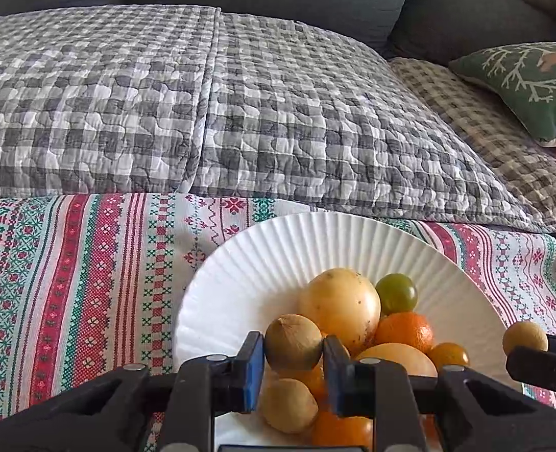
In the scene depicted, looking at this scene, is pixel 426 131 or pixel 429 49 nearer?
pixel 426 131

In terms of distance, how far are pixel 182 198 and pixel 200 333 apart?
0.133 meters

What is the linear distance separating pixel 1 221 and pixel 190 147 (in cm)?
16.6

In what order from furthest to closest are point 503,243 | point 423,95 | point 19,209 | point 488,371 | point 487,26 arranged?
1. point 487,26
2. point 423,95
3. point 503,243
4. point 19,209
5. point 488,371

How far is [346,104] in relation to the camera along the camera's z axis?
1.241 feet

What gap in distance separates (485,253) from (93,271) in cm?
32.6

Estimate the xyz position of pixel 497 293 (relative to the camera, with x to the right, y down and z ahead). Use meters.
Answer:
(0.199, 0.058, 0.300)

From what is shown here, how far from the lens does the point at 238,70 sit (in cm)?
39.4

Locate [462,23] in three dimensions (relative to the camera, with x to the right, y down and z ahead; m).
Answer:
(0.402, -0.460, 0.689)

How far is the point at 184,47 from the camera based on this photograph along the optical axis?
0.435 meters

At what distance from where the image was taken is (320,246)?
0.257m

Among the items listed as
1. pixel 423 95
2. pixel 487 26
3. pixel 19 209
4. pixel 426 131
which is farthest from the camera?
pixel 487 26

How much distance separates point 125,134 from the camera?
0.288 meters

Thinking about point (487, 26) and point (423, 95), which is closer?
point (423, 95)

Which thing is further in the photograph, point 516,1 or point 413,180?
point 516,1

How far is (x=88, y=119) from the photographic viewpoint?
283 millimetres

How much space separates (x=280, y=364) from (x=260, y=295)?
0.083 meters

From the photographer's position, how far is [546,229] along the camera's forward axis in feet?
1.166

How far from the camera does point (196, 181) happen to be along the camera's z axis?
30.9cm

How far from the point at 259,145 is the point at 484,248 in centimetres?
22.4

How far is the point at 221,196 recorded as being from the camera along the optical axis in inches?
12.47

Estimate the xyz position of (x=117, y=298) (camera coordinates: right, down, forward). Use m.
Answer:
(-0.103, 0.044, 0.224)

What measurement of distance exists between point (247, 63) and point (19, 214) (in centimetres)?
30.0
